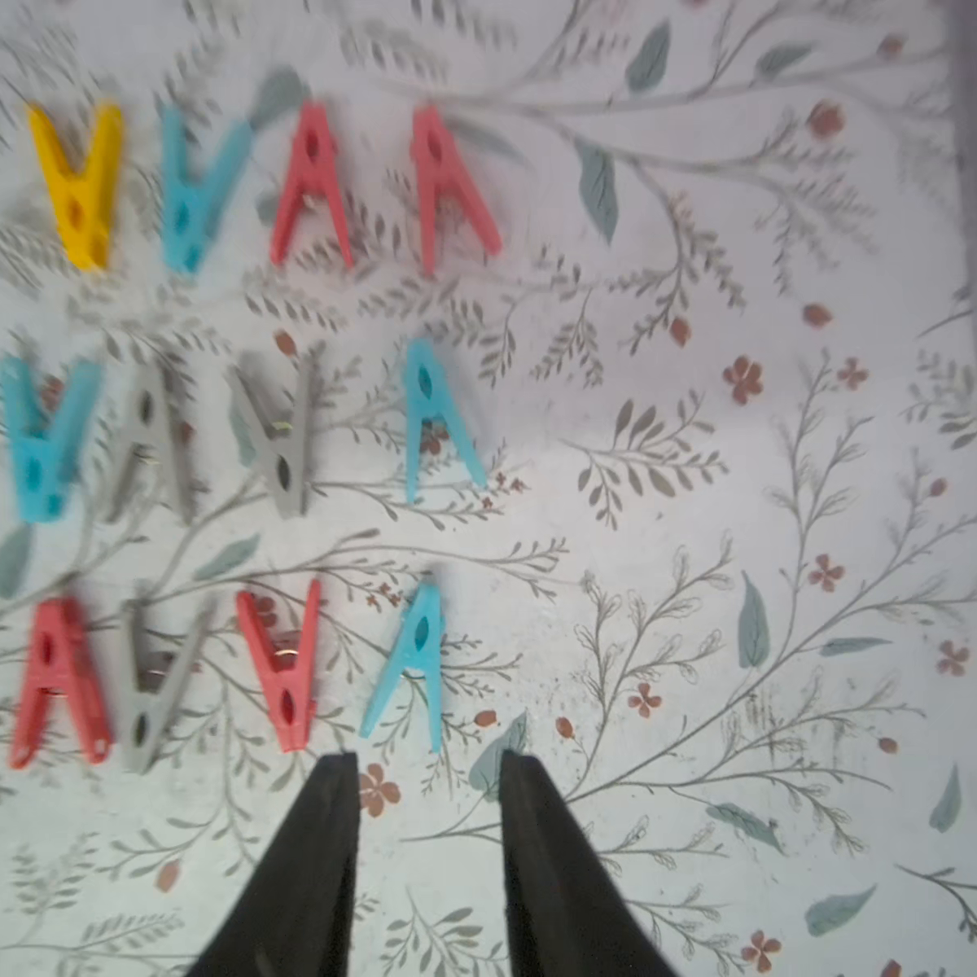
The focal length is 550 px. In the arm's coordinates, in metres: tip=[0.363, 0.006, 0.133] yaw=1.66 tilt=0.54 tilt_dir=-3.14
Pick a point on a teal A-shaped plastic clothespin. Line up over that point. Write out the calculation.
Teal A-shaped plastic clothespin: pixel (419, 646)
Going straight down, the gripper lands at: (415, 649)
Gap right in the image ≈ 0.002 m
Gap up in the image ≈ 0.001 m
Image right, in the arm's axes = (cos(yaw), sin(yaw)) = (cos(1.66), sin(1.66)) = (-0.089, 0.996)
Image up, in the arm's axes = (-sin(yaw), cos(yaw)) = (-0.996, -0.089)
Move = gap right * image right + gap up * image up = 0.002 * (-0.089, 0.996) + 0.001 * (-0.996, -0.089) = (-0.001, 0.002) m
Goal = tip + move = (0.363, 0.006) + (-0.001, 0.002) = (0.362, 0.008) m
Distance to move = sqrt((-0.001)^2 + 0.002^2) = 0.002 m
Lined up already (within 0.02 m)? 0.002 < 0.02, so yes
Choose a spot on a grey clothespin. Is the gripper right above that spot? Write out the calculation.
Grey clothespin: pixel (278, 439)
Going straight down, the gripper lands at: (415, 649)
Gap right in the image ≈ -0.050 m
Gap up in the image ≈ 0.071 m
Image right, in the arm's axes = (cos(yaw), sin(yaw)) = (cos(1.66), sin(1.66)) = (-0.089, 0.996)
Image up, in the arm's axes = (-sin(yaw), cos(yaw)) = (-0.996, -0.089)
Move = gap right * image right + gap up * image up = -0.050 * (-0.089, 0.996) + 0.071 * (-0.996, -0.089) = (-0.066, -0.056) m
Goal = tip + move = (0.363, 0.006) + (-0.066, -0.056) = (0.297, -0.050) m
Distance to move = sqrt((-0.066)^2 + (-0.056)^2) = 0.087 m
Lined up (within 0.02 m)? 0.087 >= 0.02, so no
